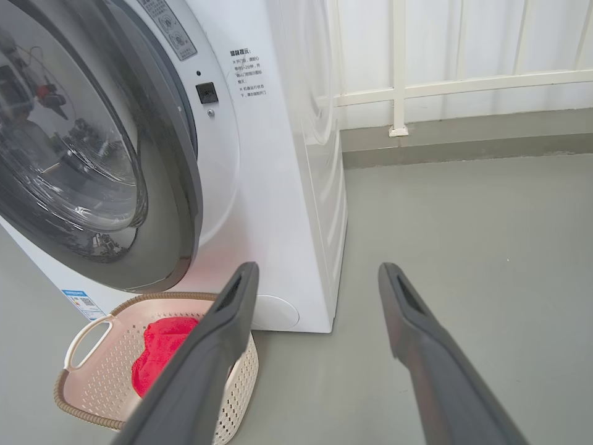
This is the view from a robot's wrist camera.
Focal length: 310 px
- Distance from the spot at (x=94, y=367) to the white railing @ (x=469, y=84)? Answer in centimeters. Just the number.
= 135.6
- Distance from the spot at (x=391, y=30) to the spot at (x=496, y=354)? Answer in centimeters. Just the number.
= 107.3
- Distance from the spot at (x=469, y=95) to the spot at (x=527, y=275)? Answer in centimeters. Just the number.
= 84.1
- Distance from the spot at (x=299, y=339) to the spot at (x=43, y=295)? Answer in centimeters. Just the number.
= 81.4
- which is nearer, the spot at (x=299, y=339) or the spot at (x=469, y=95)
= spot at (x=299, y=339)
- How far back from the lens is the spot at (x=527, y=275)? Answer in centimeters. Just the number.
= 60.7
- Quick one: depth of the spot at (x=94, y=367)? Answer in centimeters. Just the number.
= 51.2
